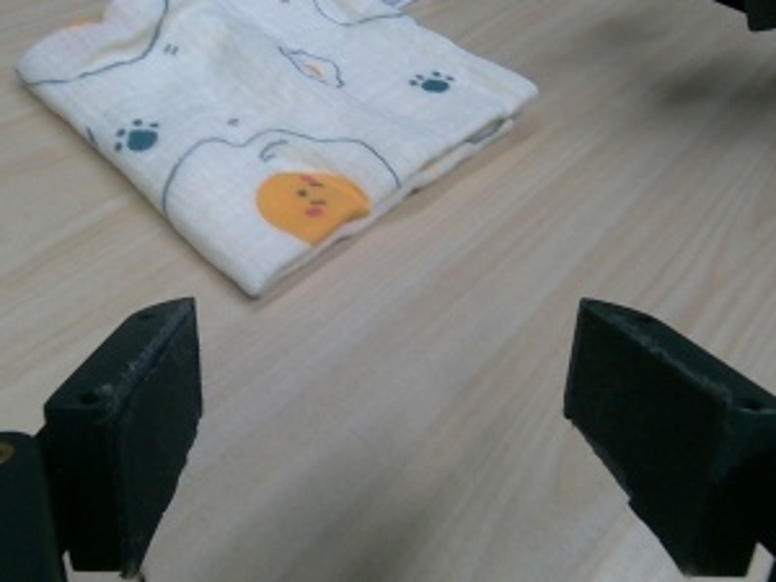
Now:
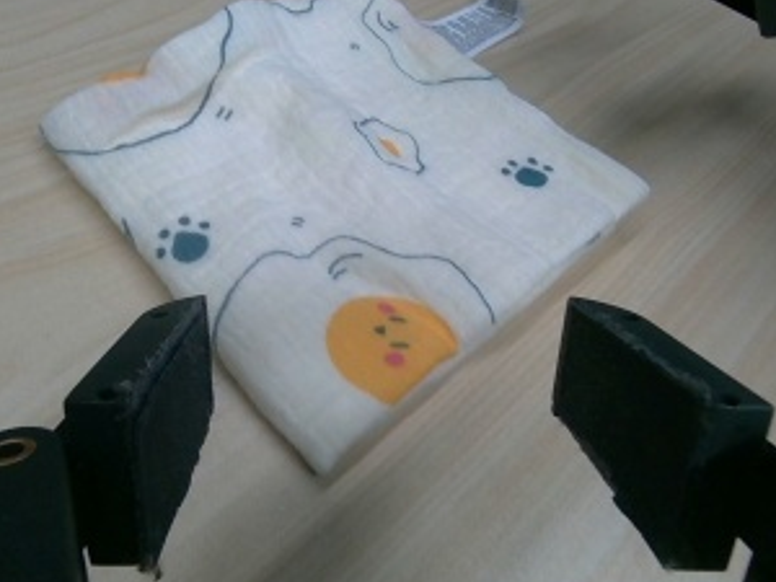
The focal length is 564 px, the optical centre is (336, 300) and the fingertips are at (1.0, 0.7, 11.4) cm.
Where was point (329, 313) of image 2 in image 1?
[259, 181]
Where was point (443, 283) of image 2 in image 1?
[355, 157]
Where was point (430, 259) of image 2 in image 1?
[344, 142]
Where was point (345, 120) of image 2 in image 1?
[272, 46]
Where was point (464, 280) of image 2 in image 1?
[372, 154]
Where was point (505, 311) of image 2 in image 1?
[408, 176]
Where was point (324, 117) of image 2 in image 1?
[254, 44]
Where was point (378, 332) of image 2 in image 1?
[301, 194]
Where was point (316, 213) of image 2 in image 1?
[249, 115]
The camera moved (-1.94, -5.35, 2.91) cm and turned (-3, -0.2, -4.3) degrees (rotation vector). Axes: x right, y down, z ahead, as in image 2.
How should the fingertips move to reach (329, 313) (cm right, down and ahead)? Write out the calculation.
In image 1: (259, 181)
Lens distortion: small
Corrected for the turn = (259, 181) rotated by (3, 0.2, 4.3) degrees = (270, 144)
Parallax in y = 144 − 313 = -169 px
Pixels from centre = 144 − 300 = -156 px
Depth = (focal length × move down − pixels from centre × move ahead) ÷ parallax = (564 × (-5.35) − (-156) × 2.91) ÷ (-169) = (-3017.4 − (-453.96)) ÷ (-169) = -2563.44 ÷ (-169) = 15.2 cm
Right of the camera = (x − centre x) × depth ÷ focal length = (329 − 336) × 15.2 ÷ 564 = -0.2 cm
Down from the camera = (y − centre y) × depth ÷ focal length = (313 − 300) × 15.2 ÷ 564 = 0.4 cm
From the fingertips = (right, down, depth) − fingertips = (-0.2, 0.4, 15.2) − (1.0, 0.7, 11.4) = (-1.2, -0.3, 3.8) cm
If I closed now, would that point be between the fingertips? no
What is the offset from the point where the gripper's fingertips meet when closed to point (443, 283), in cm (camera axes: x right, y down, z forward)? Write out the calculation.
In image 1: (355, 157)
Lens distortion: small
Corrected for the turn = (355, 157) rotated by (3, 0.2, 4.3) degrees = (369, 127)
Parallax in y = 127 − 283 = -156 px
Pixels from centre = 127 − 300 = -173 px
Depth = (focal length × move down − pixels from centre × move ahead) ÷ parallax = (564 × (-5.35) − (-173) × 2.91) ÷ (-156) = (-3017.4 − (-503.43)) ÷ (-156) = -2513.97 ÷ (-156) = 16.1 cm
Right of the camera = (x − centre x) × depth ÷ focal length = (443 − 336) × 16.1 ÷ 564 = 3.1 cm
Down from the camera = (y − centre y) × depth ÷ focal length = (283 − 300) × 16.1 ÷ 564 = -0.5 cm
From the fingertips = (right, down, depth) − fingertips = (3.1, -0.5, 16.1) − (1.0, 0.7, 11.4) = (2.1, -1.2, 4.7) cm
If I closed now, would that point be between the fingertips? no
